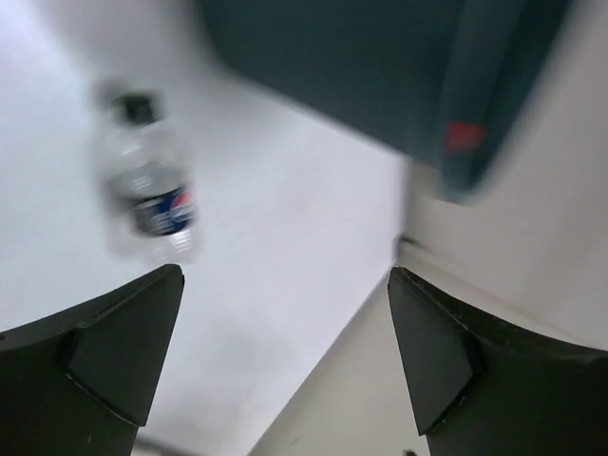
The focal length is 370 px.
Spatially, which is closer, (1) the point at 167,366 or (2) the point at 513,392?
(2) the point at 513,392

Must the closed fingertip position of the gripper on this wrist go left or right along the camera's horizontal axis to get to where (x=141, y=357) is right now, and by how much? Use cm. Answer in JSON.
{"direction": "left", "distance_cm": 4.2}

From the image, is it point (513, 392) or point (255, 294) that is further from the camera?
point (255, 294)

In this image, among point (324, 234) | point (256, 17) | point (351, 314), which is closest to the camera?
point (256, 17)

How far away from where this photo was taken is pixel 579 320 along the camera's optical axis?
83.8 centimetres

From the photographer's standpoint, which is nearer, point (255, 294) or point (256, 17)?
point (256, 17)

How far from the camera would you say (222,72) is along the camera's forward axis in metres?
0.365

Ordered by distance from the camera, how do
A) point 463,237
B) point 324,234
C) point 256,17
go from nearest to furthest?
1. point 256,17
2. point 324,234
3. point 463,237

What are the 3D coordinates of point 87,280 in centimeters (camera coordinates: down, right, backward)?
(4.6, -19.8, -35.0)

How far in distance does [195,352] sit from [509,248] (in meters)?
0.700

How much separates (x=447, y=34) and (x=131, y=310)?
16.6 cm

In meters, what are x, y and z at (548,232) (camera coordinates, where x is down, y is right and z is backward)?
(0.001, 0.491, -0.720)

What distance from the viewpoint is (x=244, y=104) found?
1.334 ft

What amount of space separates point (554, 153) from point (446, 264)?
1.622 feet

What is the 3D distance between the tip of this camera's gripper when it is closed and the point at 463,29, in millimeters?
128

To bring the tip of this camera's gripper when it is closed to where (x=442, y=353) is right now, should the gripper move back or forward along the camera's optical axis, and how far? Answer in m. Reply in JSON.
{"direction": "back", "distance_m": 0.055}

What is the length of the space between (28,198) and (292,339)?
57.3 centimetres

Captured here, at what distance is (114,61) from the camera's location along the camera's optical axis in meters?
0.287

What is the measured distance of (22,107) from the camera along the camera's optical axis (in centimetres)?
25.5

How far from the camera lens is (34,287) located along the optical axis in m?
0.313

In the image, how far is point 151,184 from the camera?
0.301 m

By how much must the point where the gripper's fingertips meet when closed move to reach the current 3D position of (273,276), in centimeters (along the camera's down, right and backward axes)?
(5.6, -3.3, -45.5)

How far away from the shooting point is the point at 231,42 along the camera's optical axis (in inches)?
11.24

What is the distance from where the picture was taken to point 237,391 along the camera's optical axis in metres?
0.675

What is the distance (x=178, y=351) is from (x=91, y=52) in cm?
36.9

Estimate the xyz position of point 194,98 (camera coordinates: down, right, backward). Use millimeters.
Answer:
(-128, -98, -355)

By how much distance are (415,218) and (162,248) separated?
0.779m
